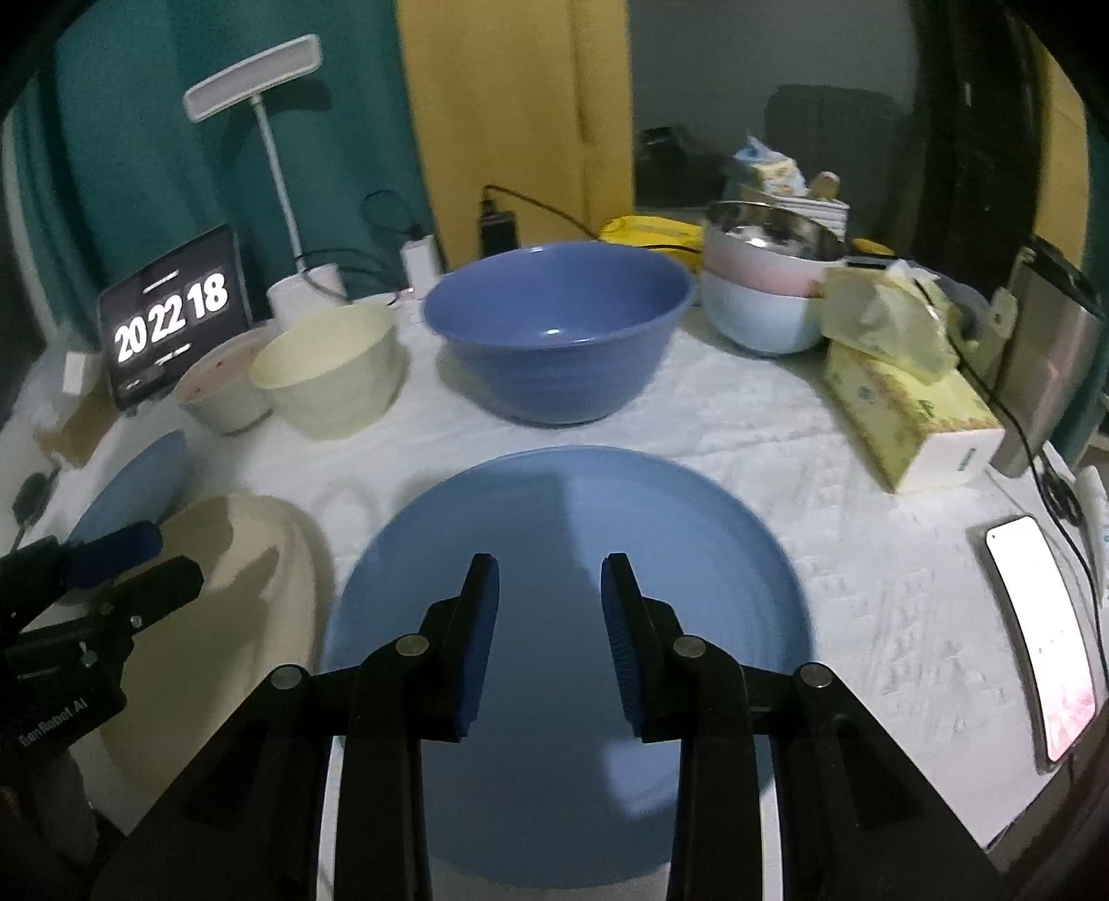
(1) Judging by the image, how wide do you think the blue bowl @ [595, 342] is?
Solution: about 11.6 centimetres
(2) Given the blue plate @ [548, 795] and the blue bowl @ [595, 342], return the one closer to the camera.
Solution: the blue plate
